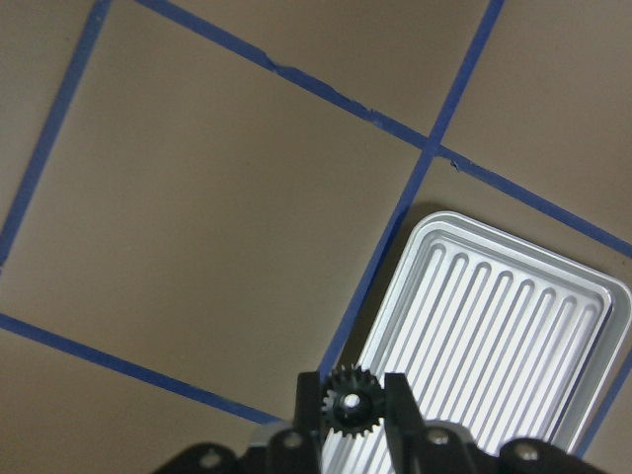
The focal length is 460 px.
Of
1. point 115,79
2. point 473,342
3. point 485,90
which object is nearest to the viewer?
point 115,79

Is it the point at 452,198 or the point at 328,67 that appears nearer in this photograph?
the point at 328,67

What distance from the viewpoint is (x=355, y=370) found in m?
0.151

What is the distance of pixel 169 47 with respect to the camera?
303 mm

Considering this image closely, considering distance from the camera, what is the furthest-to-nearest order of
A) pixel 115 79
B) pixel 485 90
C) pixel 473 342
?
1. pixel 473 342
2. pixel 485 90
3. pixel 115 79

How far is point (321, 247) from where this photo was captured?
0.335 m

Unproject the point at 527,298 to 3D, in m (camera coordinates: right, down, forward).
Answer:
(0.164, 0.048, 0.359)

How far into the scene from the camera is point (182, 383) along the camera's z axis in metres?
0.338

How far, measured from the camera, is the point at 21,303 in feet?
1.039

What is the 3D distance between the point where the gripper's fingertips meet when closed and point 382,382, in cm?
20.0

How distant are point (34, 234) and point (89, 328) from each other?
0.074m

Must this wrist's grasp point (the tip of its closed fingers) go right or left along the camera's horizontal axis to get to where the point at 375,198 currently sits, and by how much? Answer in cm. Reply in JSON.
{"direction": "right", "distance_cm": 3.0}

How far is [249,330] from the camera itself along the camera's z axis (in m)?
0.338

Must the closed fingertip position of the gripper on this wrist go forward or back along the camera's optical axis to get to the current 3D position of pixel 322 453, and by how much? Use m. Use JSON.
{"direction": "back", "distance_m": 0.052}

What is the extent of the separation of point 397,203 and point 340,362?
0.419 feet

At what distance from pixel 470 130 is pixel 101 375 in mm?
321

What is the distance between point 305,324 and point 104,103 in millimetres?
207

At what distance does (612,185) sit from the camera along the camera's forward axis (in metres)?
0.354

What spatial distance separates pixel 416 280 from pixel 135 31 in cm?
26.0

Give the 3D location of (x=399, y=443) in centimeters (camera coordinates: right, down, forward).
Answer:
(2.0, 5.1, 11.2)

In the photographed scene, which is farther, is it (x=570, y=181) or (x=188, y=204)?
(x=570, y=181)

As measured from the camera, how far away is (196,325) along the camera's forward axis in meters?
0.333

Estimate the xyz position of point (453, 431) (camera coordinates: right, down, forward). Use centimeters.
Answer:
(3.3, 4.8, 11.3)

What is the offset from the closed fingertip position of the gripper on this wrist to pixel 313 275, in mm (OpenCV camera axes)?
(-15, -30, 177)

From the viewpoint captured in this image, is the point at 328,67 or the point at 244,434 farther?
the point at 244,434

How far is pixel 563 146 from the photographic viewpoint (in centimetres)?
34.5

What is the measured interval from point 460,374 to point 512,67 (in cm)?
23.5
